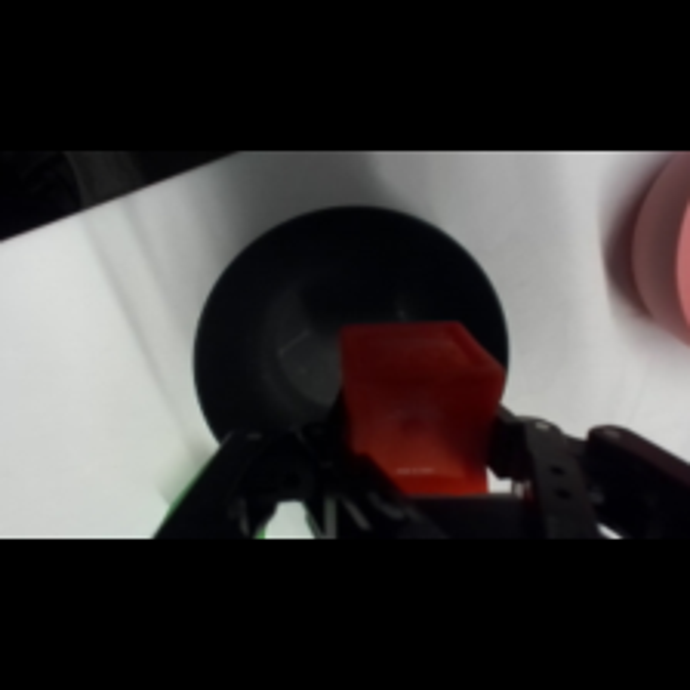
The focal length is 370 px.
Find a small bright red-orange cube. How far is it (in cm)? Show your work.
Pixel: (417, 405)
Edges: (346, 409), (497, 409)
Size in pixels = 497 - 346 = 151 px
Actual size ≈ 5.2 cm
Depth = focal length * actual size / size in pixels = 370 * 5.2 / 151 = 12.7 cm
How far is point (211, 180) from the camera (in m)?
0.235
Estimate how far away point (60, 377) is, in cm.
25.7
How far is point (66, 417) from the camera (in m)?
0.264
